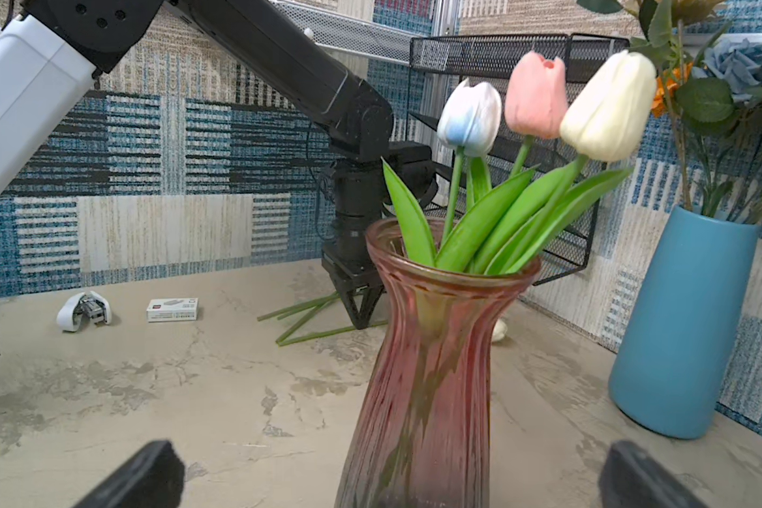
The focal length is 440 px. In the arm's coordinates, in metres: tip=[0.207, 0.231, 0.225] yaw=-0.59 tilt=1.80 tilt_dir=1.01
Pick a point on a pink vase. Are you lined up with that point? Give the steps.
Pink vase: pixel (413, 493)
Going straight down, the gripper lands: below the image
Offset right in the image: about 0.030 m
Offset up in the image: about 0.131 m
Image right, in the arm's axes = (cos(yaw), sin(yaw)) = (cos(-0.59), sin(-0.59)) = (0.831, -0.556)
Image up, in the arm's axes = (-sin(yaw), cos(yaw)) = (0.556, 0.831)
Move = offset right * image right + offset up * image up = 0.030 * (0.831, -0.556) + 0.131 * (0.556, 0.831) = (0.098, 0.092) m
Goal = tip + move = (0.207, 0.231) + (0.098, 0.092) = (0.305, 0.323) m
Distance to move = sqrt(0.098^2 + 0.092^2) = 0.134 m
Lined up (within 0.02 m)? 0.134 >= 0.02, so no
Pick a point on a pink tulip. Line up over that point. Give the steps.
Pink tulip: pixel (535, 90)
Going straight down, the gripper lands: below the image
Offset right in the image: about 0.072 m
Offset up in the image: about 0.173 m
Image right, in the arm's axes = (cos(yaw), sin(yaw)) = (cos(-0.59), sin(-0.59)) = (0.831, -0.556)
Image up, in the arm's axes = (-sin(yaw), cos(yaw)) = (0.556, 0.831)
Move = offset right * image right + offset up * image up = 0.072 * (0.831, -0.556) + 0.173 * (0.556, 0.831) = (0.156, 0.104) m
Goal = tip + move = (0.207, 0.231) + (0.156, 0.104) = (0.363, 0.335) m
Distance to move = sqrt(0.156^2 + 0.104^2) = 0.187 m
Lined up before moving (within 0.02 m)? 0.187 >= 0.02, so no
